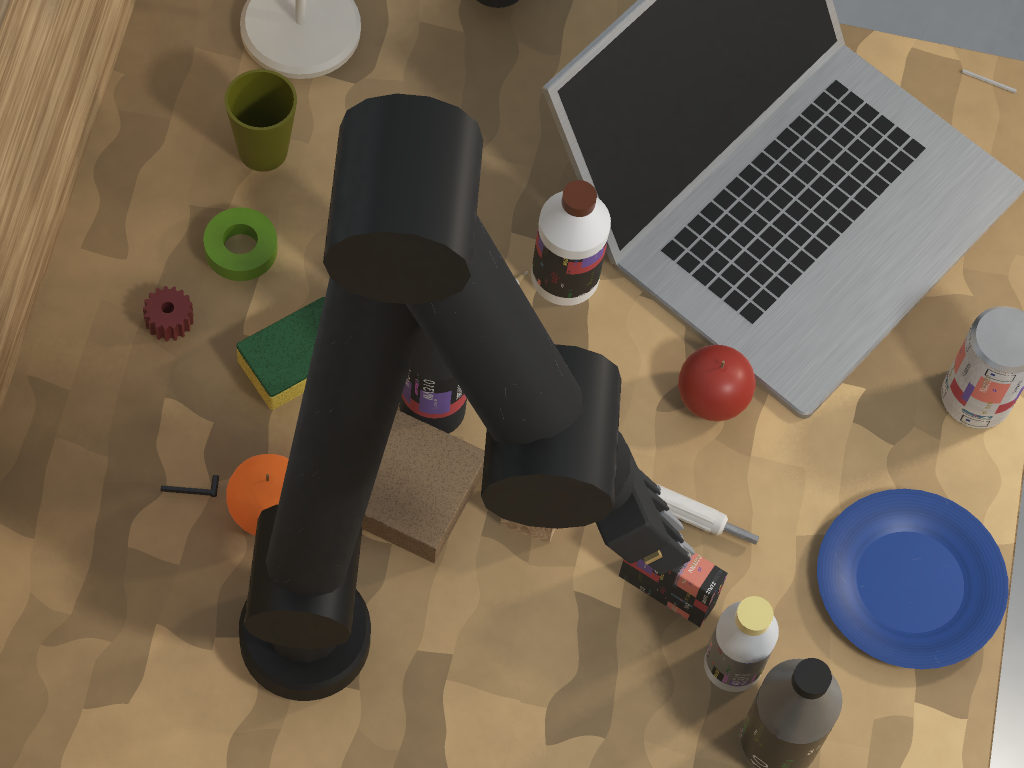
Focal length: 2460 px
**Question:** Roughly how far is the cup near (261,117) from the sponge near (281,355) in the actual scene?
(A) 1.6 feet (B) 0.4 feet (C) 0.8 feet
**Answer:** C

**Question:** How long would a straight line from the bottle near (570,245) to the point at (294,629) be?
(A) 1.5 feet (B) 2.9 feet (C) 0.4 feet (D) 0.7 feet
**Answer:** A

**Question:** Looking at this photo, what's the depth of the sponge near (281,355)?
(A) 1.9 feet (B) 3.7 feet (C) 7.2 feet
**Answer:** C

